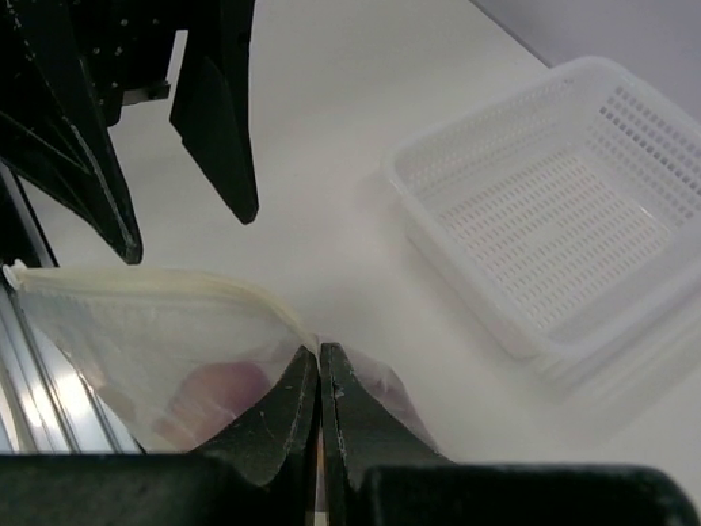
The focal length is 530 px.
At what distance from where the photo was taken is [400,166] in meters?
0.532

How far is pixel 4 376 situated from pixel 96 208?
1.149 feet

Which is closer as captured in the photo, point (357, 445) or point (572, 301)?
point (357, 445)

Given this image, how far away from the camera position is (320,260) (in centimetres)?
56.6

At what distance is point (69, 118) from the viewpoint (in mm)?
190

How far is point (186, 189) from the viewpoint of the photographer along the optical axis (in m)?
0.597

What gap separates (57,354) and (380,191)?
378mm

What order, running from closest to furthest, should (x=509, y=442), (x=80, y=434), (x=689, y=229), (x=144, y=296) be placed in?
(x=144, y=296), (x=80, y=434), (x=509, y=442), (x=689, y=229)

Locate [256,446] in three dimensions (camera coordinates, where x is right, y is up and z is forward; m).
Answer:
(-0.014, -0.027, 0.078)

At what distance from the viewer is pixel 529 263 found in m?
0.588

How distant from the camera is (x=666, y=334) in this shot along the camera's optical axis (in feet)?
1.854

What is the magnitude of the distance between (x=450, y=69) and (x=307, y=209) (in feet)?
1.067

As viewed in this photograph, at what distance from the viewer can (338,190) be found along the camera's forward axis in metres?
0.620

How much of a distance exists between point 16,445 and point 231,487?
50.5 centimetres

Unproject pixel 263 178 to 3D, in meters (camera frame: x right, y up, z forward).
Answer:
(-0.101, 0.098, 0.617)

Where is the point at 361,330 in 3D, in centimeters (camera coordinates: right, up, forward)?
(1.0, -6.7, 52.8)

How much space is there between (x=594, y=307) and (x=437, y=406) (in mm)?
210

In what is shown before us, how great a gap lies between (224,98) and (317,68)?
529 millimetres

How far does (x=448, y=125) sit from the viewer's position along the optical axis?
1.801ft

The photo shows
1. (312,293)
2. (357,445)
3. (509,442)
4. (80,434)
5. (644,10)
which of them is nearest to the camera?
(357,445)

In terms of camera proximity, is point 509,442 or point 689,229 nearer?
point 509,442

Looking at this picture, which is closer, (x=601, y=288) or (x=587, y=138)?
(x=601, y=288)

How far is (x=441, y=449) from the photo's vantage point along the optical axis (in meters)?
0.474
